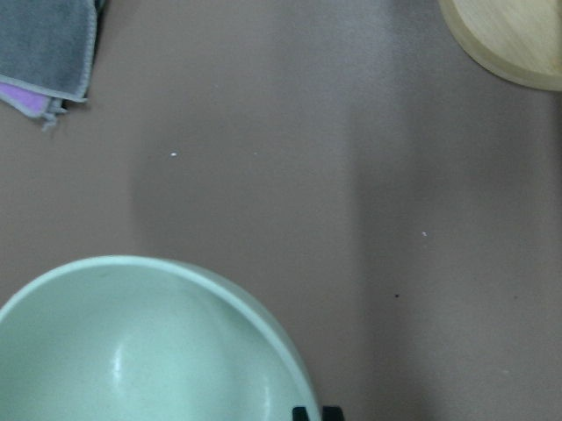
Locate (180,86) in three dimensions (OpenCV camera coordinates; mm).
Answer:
(-75, -91, 299)

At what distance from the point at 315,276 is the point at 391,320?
5.6 cm

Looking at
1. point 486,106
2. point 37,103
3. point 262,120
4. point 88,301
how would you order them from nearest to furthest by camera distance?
point 88,301 → point 486,106 → point 262,120 → point 37,103

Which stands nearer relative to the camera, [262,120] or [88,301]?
[88,301]

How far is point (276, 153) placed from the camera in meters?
0.28

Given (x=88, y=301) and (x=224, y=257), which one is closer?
(x=88, y=301)

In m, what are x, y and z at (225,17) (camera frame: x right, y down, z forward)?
(-0.041, -0.138, 0.292)

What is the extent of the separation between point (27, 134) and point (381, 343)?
0.32 m

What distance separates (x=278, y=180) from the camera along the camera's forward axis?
282 millimetres

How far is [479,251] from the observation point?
0.829ft

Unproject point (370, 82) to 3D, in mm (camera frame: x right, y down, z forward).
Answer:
(58, -84, 269)

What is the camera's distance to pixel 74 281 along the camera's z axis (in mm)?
189

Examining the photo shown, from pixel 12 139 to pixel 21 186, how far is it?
0.132 feet

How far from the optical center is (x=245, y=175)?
0.29 meters

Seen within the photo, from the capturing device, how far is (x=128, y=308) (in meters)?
0.20

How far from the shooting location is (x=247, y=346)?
20.3 cm

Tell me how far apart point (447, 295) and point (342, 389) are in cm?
9.3

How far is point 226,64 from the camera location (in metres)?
0.29

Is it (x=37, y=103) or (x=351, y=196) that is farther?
(x=37, y=103)

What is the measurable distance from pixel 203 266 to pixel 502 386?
209 millimetres

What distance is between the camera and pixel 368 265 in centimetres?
26.8

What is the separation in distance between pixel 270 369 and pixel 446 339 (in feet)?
0.40

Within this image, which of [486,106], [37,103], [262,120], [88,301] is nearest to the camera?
[88,301]
